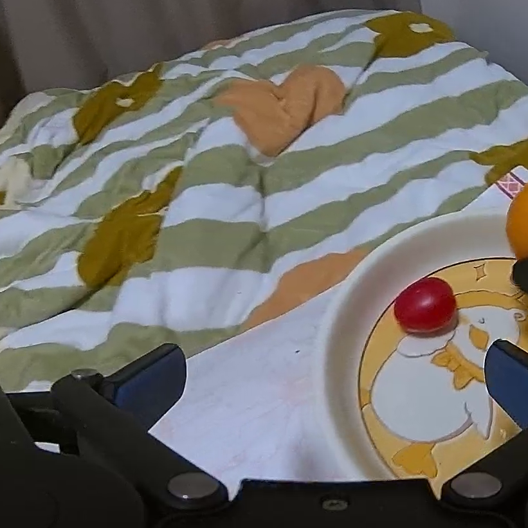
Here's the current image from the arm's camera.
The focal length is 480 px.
How wide should I open the fingers to get around the small red tomato at (424, 305)? -> About 35 mm.
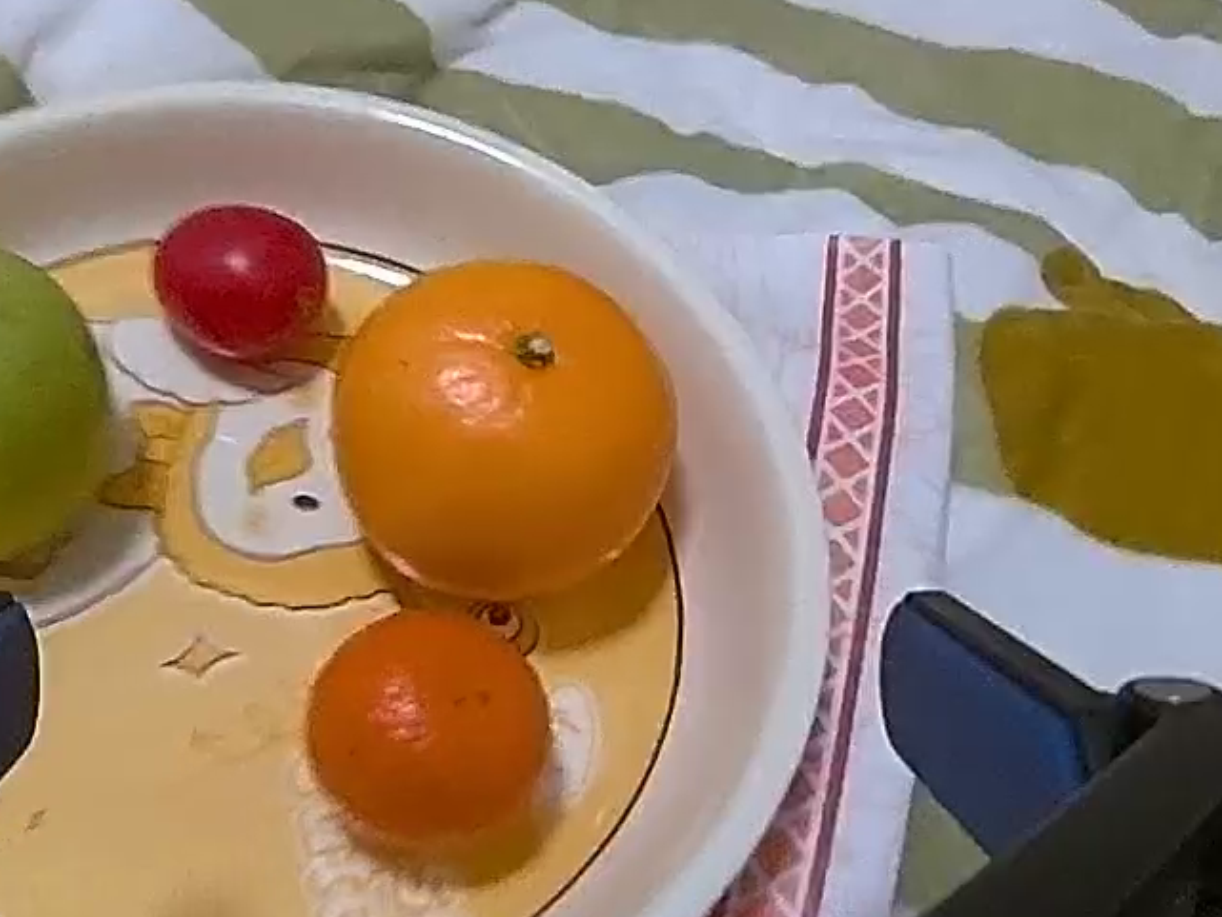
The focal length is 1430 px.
How wide should I open the fingers to get around the small mandarin at (424, 725)? -> About 36 mm.
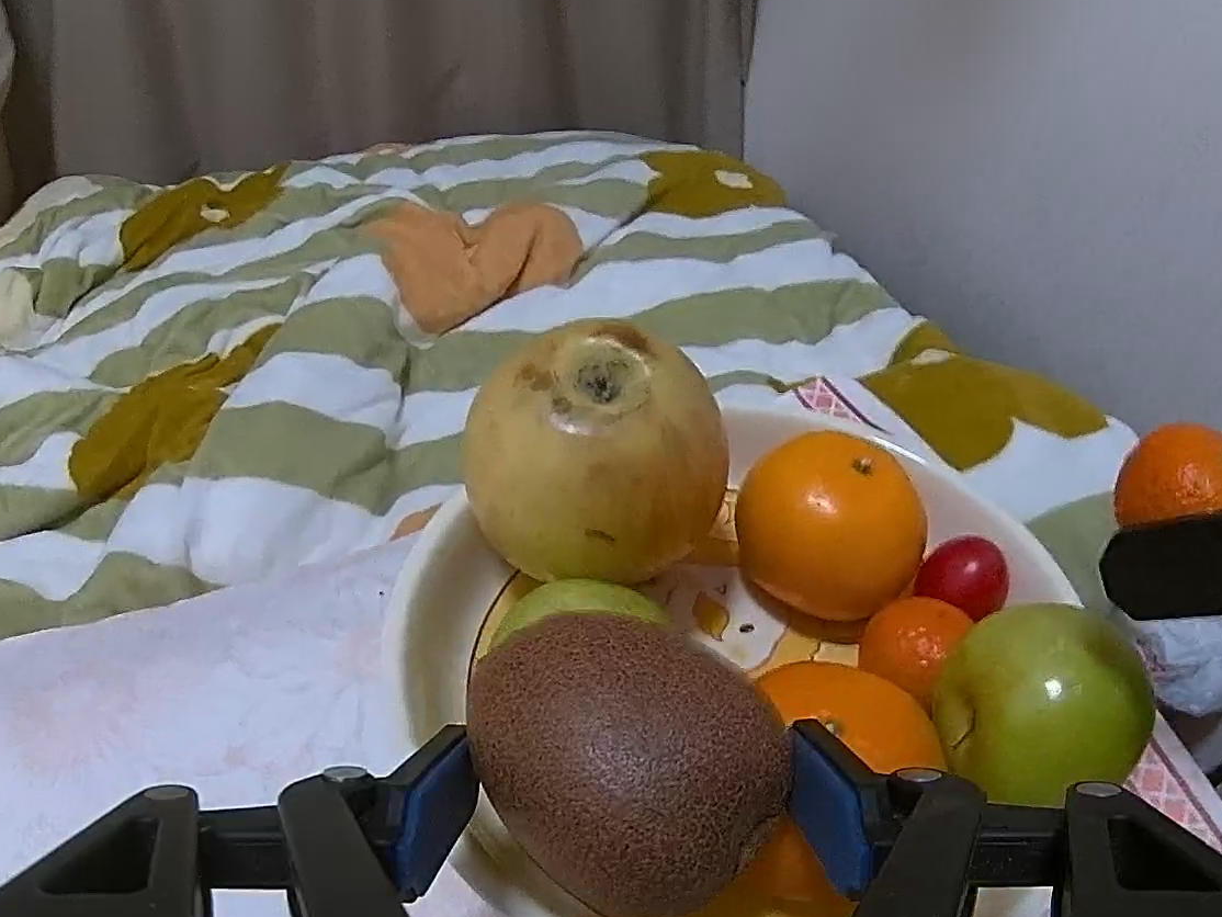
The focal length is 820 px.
How wide should I open the fingers to get around the big yellow-brown pear at (595, 450)? -> About 69 mm.
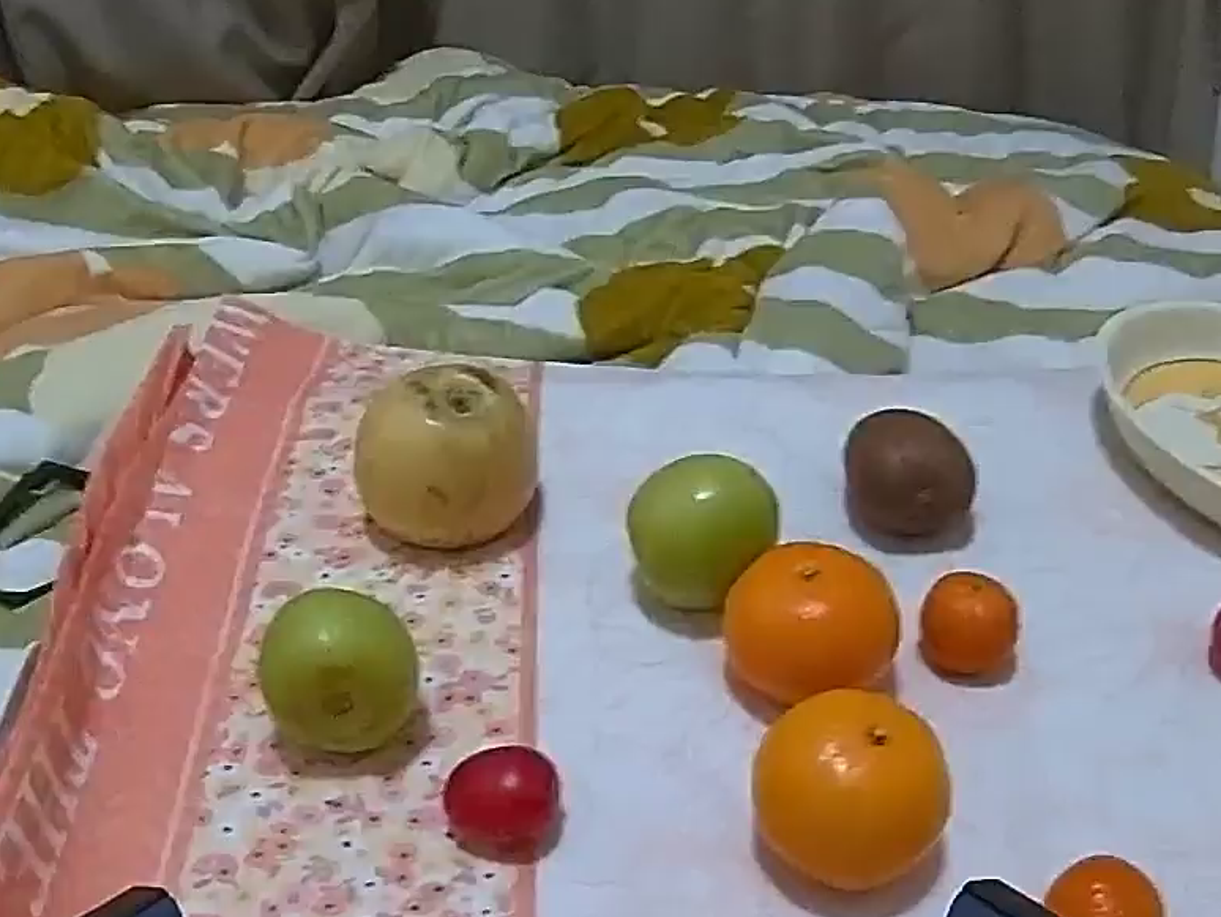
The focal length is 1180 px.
How wide should I open the fingers to get around the green apple at (336, 666)? -> About 50 mm.
